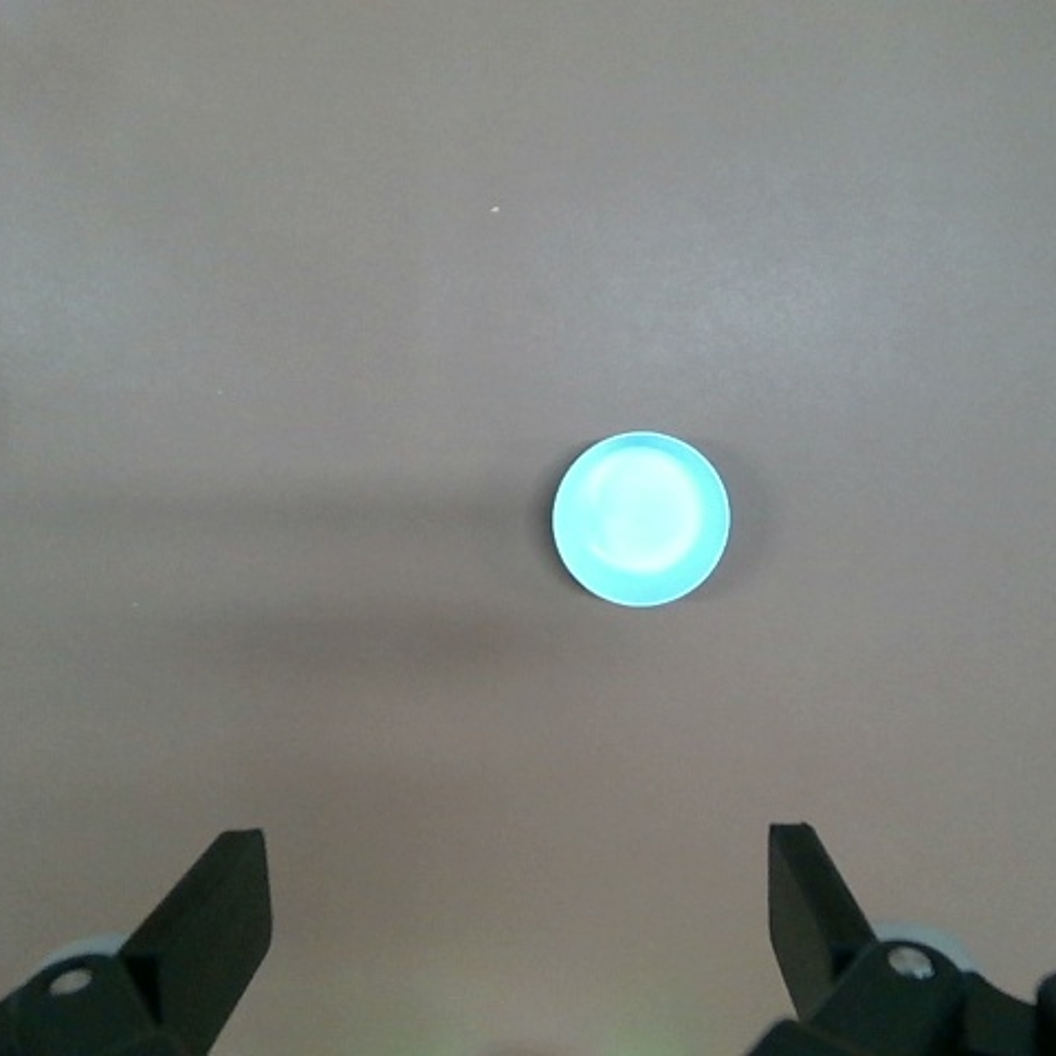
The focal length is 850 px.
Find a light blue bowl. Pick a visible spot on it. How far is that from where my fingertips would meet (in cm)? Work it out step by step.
Where the fingertips would meet: pixel (519, 841), depth: about 16.4 cm
Light blue bowl: pixel (641, 518), depth: about 62.1 cm
Forward = object depth - fingertip depth = 62.1 - 16.4 = 45.7 cm
Right of the fingertips: about 5.9 cm
Down from the fingertips: about -6.9 cm
Straight-line distance = sqrt(forward^2 + right^2 + down^2) = sqrt(45.7^2 + 5.9^2 + (-6.9)^2) = 46.6 cm
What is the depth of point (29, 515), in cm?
64.2
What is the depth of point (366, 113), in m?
0.586
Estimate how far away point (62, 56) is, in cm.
58.6
